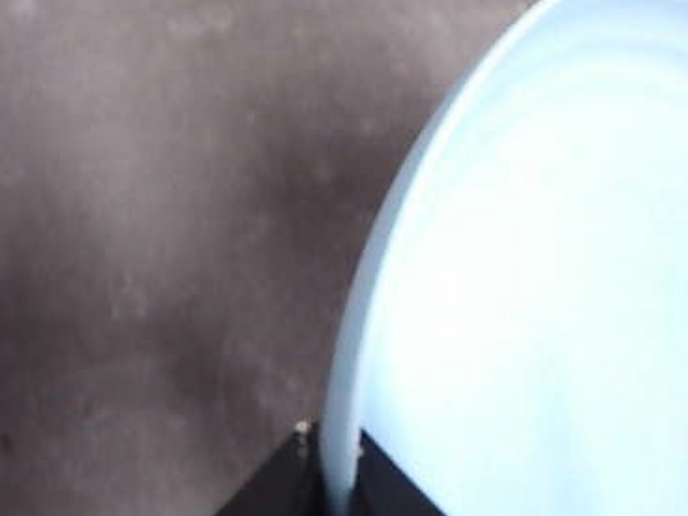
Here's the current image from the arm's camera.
Checking: how far is the plate at (653, 336) from my camera right now (mm)? 204
distance from camera to the spot at pixel (165, 252) (mm)? 348
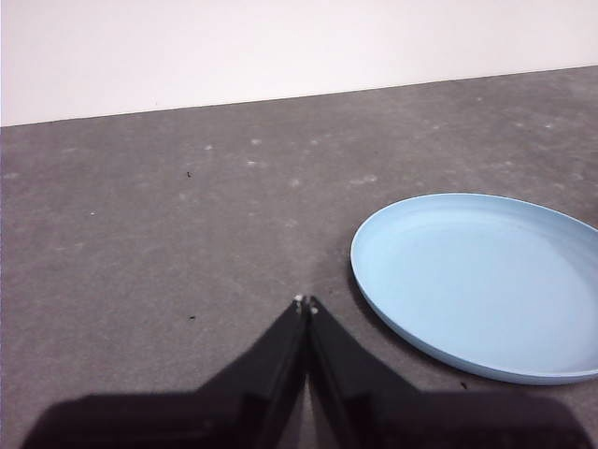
Checking: how far is the plate at (485, 281) from my camera right now (mm)? 325
distance from camera to the spot at pixel (358, 291) (mm)? 325
